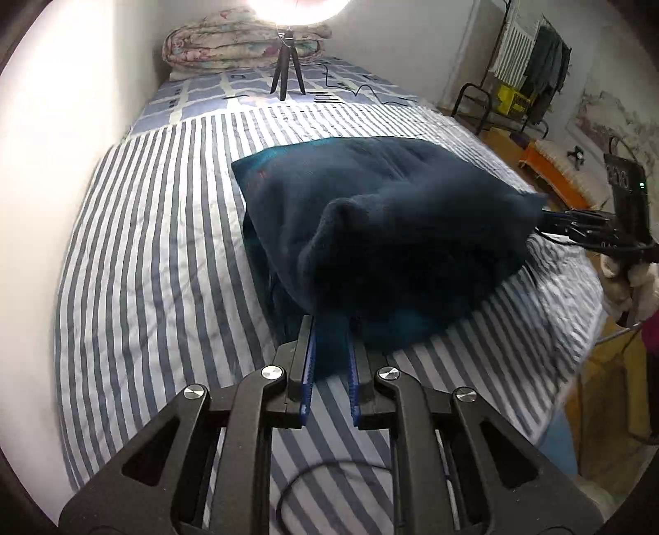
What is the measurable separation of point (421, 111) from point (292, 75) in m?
0.55

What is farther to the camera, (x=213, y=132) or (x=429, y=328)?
(x=213, y=132)

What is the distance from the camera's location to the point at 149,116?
1.575 feet

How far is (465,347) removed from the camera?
0.733 ft

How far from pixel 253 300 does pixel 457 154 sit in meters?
0.54

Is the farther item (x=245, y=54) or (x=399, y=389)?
(x=245, y=54)

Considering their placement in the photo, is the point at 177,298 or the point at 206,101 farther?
the point at 206,101

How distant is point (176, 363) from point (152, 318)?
0.175 feet

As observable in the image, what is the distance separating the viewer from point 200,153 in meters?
0.36

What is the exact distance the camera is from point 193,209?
0.28 metres

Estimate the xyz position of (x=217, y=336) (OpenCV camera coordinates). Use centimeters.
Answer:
(-9.7, 6.3, 19.9)

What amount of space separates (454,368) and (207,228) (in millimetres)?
303

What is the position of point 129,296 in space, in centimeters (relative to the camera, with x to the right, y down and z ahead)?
(-20.9, 3.6, 20.3)

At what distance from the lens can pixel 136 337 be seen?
18.3cm

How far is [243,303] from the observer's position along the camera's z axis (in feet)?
0.72

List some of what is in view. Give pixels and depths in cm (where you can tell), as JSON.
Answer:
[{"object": "dark teal fleece garment", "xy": [383, 222]}, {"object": "striped bed sheet", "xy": [157, 268], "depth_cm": 22.7}, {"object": "clothes rack", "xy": [527, 74]}, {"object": "rolled quilt", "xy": [243, 45]}]

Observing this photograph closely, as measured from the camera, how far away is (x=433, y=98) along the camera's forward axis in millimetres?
1887

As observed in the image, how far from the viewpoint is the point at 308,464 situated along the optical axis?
0.15 metres
